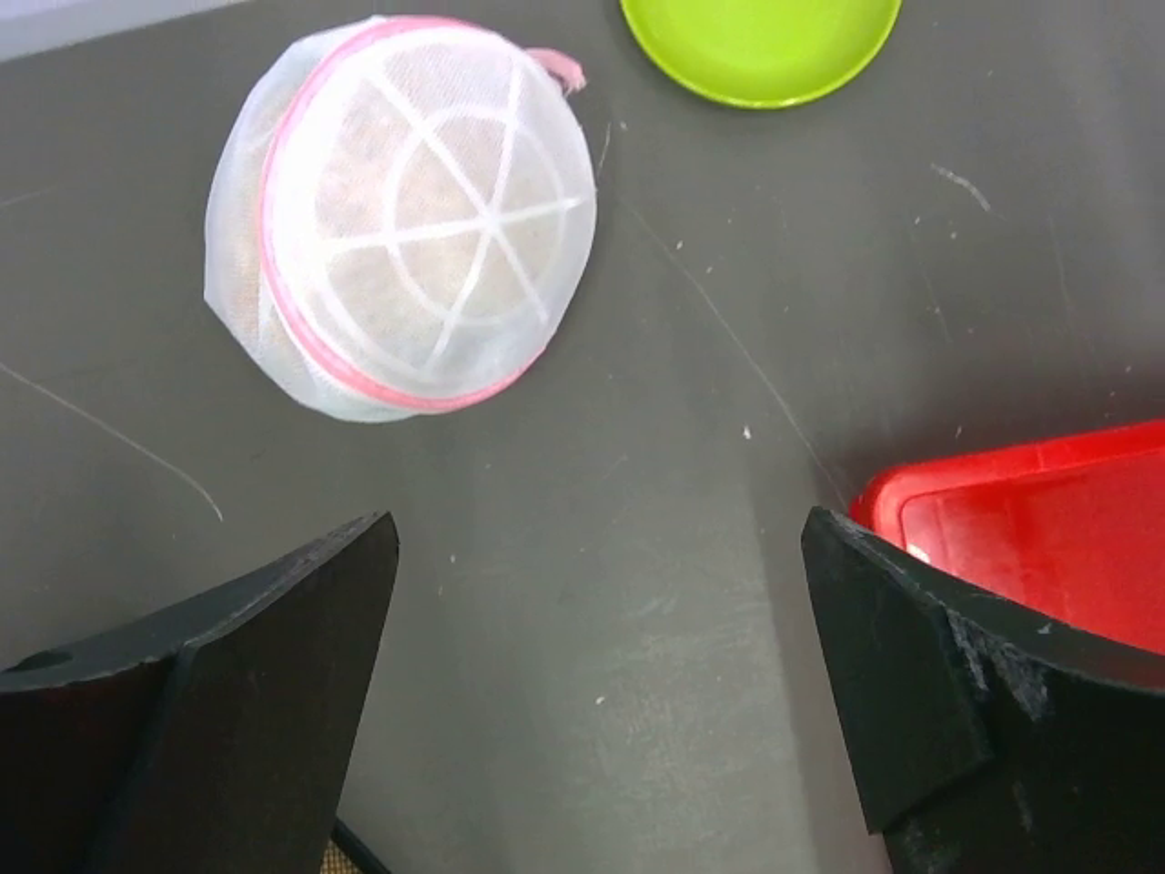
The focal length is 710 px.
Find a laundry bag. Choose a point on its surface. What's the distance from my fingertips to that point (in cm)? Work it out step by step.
Where the fingertips would meet: at (596, 530), depth: about 14.9 cm
Laundry bag: at (408, 221), depth: about 27.8 cm
Ahead = object depth - fingertip depth = 27.8 - 14.9 = 12.9 cm
Right of the fingertips: about -7.3 cm
Down from the fingertips: about -10.4 cm
Total distance = sqrt(ahead^2 + right^2 + down^2) = sqrt(12.9^2 + (-7.3)^2 + (-10.4)^2) = 18.1 cm
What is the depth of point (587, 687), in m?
0.372
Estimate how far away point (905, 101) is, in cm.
38.6
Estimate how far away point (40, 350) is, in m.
0.382
